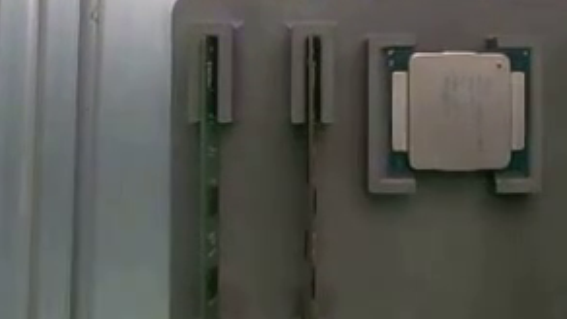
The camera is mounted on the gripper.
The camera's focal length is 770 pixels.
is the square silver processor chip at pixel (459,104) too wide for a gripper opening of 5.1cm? No
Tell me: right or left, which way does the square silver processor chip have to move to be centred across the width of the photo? Left
